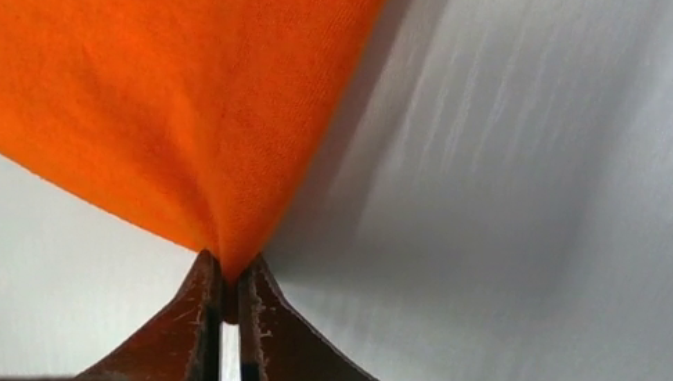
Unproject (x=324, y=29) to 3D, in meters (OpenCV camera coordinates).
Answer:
(-0.003, -0.031, 0.115)

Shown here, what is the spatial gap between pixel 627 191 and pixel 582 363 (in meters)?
0.036

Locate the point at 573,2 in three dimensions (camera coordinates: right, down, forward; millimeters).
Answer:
(37, -30, 101)

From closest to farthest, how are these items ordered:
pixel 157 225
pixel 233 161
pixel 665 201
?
pixel 665 201, pixel 233 161, pixel 157 225

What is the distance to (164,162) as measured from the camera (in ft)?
0.461

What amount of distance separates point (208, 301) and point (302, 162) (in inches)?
1.51

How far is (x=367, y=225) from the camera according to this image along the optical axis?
5.15 inches

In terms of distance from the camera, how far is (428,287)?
13.0 cm

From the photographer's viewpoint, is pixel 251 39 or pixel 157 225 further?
pixel 157 225

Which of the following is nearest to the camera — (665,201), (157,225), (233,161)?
(665,201)

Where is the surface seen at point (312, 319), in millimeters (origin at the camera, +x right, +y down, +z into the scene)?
(-6, 31, 146)

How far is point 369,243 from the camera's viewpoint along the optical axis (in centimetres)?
13.2

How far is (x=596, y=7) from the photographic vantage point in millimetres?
100

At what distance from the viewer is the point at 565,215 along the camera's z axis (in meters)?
0.113

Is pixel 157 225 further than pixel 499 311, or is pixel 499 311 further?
pixel 157 225

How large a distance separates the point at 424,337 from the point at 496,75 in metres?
0.059

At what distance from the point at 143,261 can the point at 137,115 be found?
0.047 meters

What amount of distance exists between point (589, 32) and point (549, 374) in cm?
6.6

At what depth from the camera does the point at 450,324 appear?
0.131m

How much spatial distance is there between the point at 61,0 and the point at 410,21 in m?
0.085

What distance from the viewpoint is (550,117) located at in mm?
109

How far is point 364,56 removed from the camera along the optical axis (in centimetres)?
11.8
